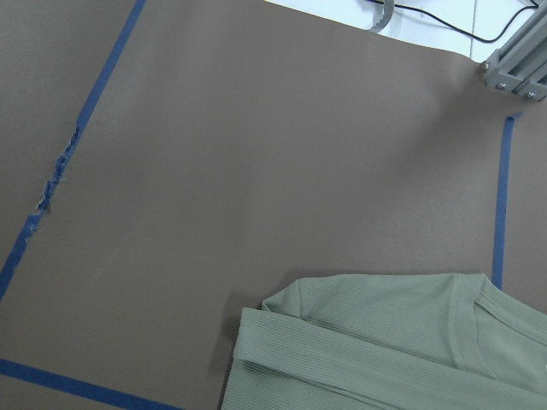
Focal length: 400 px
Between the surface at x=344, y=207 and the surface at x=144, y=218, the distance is 17.5 centimetres.
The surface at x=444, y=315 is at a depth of 33.7 centimetres.
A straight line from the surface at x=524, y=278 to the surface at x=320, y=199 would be 19.7 centimetres long.
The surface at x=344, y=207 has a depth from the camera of 36.0 centimetres.
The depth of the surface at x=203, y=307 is 31.9 centimetres.
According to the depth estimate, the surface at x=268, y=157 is 36.7 centimetres from the camera.
